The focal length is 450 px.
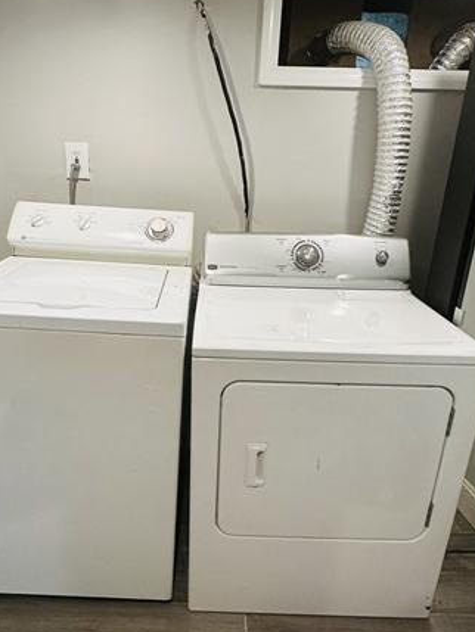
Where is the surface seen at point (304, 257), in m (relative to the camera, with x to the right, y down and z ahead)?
(0.22, -0.21, 1.57)

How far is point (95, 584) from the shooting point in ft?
4.37

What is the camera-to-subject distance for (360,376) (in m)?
1.13

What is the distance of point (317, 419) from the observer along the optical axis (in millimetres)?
1169

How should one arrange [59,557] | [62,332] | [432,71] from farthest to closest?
[432,71] → [59,557] → [62,332]

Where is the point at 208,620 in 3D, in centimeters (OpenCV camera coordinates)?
(-9, 90, 134)

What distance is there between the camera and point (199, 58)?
163 centimetres

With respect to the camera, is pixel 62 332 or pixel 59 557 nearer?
pixel 62 332

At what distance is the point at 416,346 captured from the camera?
1.17 m

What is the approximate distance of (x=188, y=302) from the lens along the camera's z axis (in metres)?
1.25

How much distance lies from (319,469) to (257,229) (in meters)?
1.00

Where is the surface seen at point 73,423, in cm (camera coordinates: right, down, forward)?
(-44, 28, 116)

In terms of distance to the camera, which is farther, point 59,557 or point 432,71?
point 432,71

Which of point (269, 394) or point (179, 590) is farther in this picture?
point (179, 590)

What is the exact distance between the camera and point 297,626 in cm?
135

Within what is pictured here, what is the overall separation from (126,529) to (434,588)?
923 millimetres

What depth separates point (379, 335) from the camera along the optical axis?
123 centimetres

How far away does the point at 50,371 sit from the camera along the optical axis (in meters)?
1.11

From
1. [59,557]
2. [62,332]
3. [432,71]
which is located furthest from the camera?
[432,71]

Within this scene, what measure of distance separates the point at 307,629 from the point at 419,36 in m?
2.18

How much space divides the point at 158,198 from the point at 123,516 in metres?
1.17

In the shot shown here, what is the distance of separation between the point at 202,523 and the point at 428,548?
642 mm

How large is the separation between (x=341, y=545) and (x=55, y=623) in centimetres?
86
